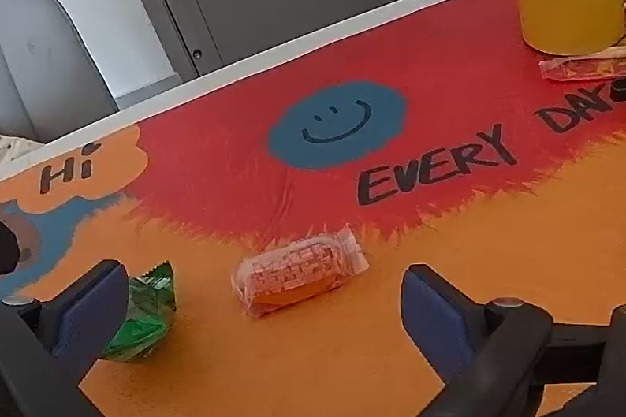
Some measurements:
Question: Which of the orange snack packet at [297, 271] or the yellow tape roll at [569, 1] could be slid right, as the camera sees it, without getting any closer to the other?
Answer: the yellow tape roll

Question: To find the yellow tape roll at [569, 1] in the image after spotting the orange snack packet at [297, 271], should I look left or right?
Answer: right

